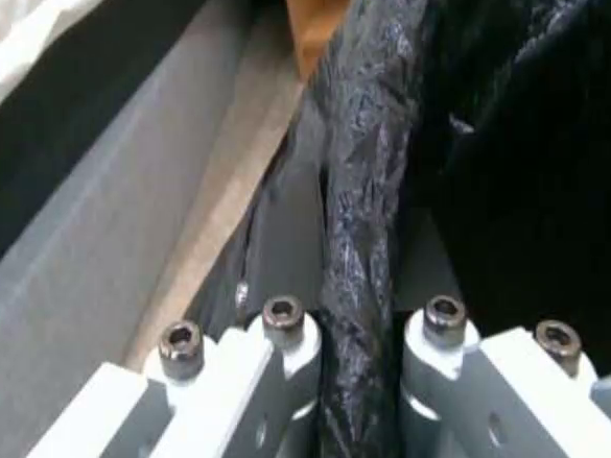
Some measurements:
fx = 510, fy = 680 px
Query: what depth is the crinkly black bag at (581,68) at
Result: 6.5 in
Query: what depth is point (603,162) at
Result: 7.4 in
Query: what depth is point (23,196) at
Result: 21.0 in
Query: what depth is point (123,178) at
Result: 26.1 in
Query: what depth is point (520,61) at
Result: 6.1 in
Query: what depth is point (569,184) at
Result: 7.6 in
